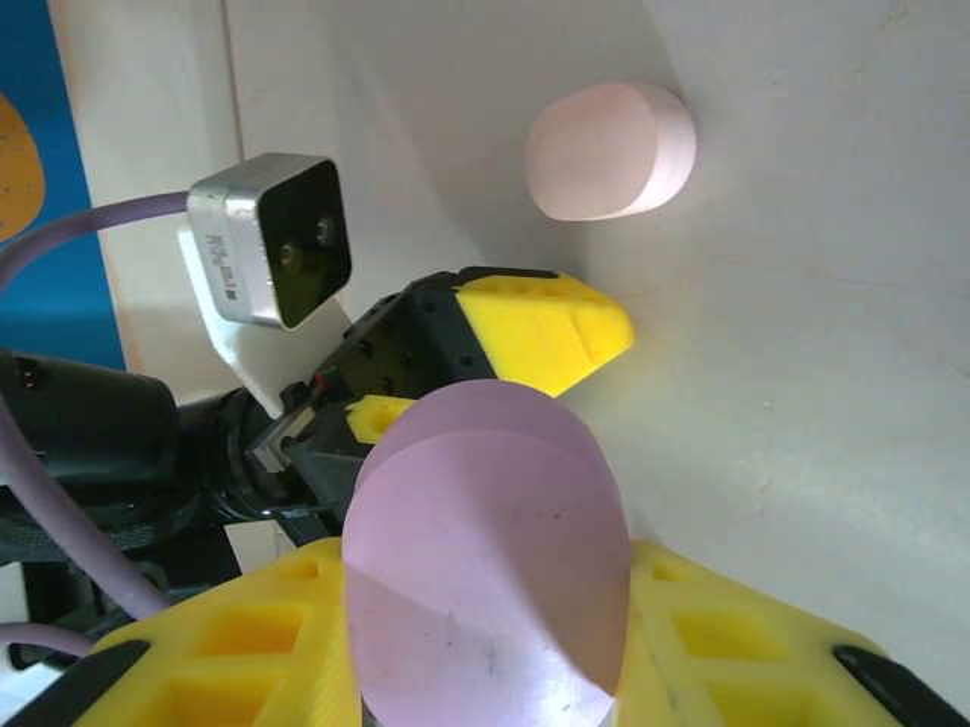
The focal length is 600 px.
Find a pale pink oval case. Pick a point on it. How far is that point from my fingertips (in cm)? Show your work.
Where the fingertips would meet: at (490, 576), depth ≈ 9.4 cm
Pale pink oval case: at (487, 538), depth ≈ 7.5 cm
Forward = object depth - fingertip depth = 7.5 - 9.4 = -1.9 cm
Right of the fingertips ≈ -0.1 cm
Down from the fingertips ≈ -1.1 cm
Total distance = √(forward² + right² + down²) = √((-1.9)² + (-0.1)² + (-1.1)²) = 2.2 cm
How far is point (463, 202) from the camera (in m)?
0.29
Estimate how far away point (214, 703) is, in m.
0.06
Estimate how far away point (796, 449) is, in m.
0.18
